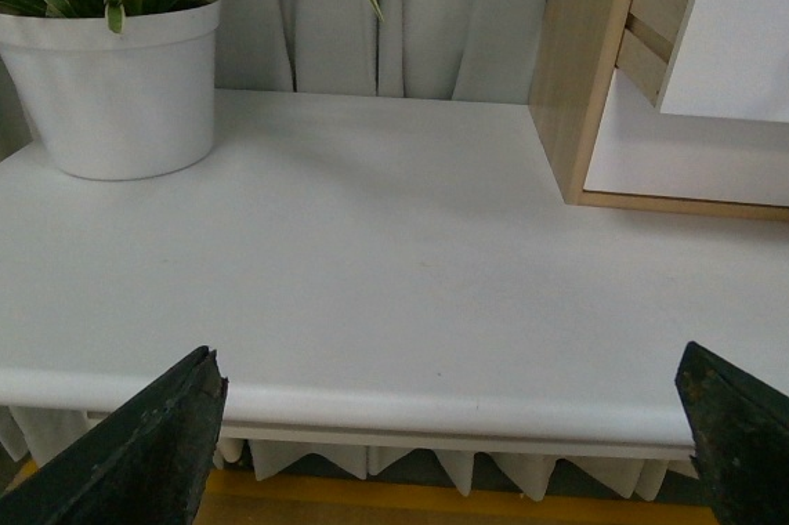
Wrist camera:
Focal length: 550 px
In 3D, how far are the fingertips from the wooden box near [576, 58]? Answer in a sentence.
Right now, the wooden box near [576, 58] is 0.429 m from the gripper tips.
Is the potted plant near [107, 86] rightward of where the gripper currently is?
Nope.
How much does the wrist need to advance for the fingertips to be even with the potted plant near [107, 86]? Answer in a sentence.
The potted plant near [107, 86] lies ahead of the gripper tips, along the gripper axis, by 0.348 m.
